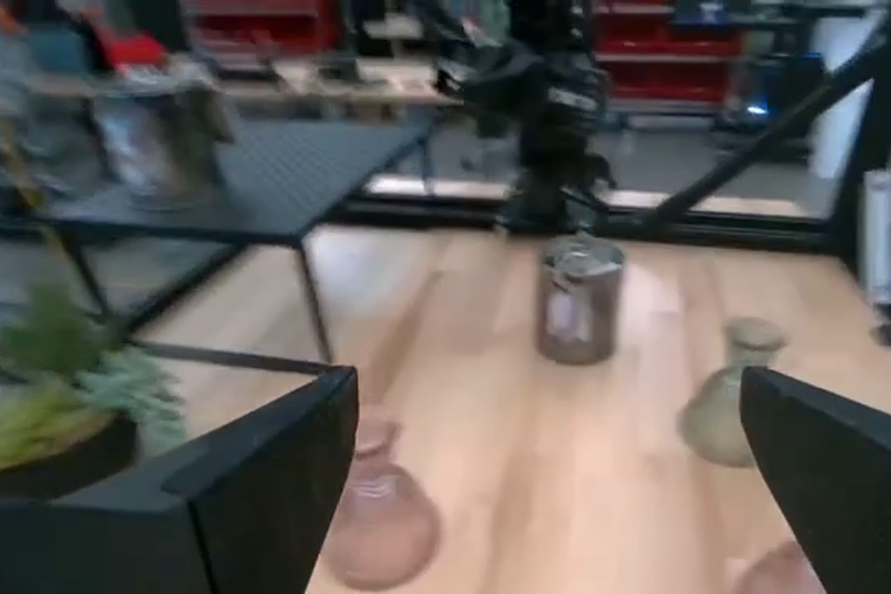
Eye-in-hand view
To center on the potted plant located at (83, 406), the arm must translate left.
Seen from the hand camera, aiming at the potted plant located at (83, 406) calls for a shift down.
